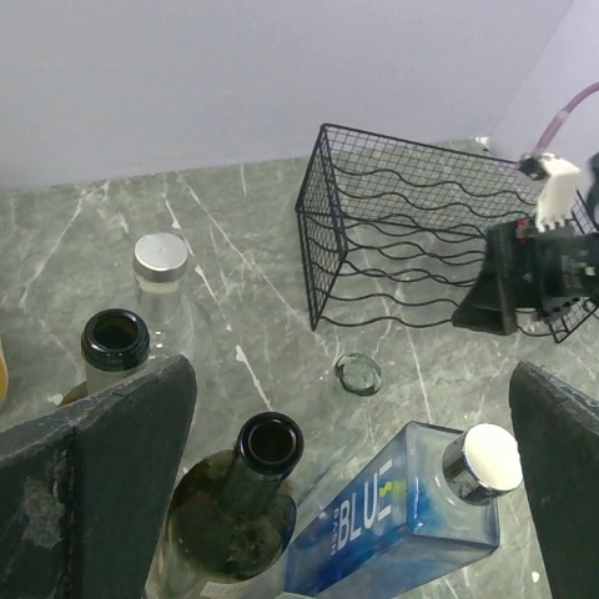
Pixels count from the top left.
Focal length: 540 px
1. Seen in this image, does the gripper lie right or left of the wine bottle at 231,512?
right
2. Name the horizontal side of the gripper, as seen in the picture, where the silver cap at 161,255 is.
left
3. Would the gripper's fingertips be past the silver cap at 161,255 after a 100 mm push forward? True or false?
false
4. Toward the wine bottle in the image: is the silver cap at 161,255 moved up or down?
down
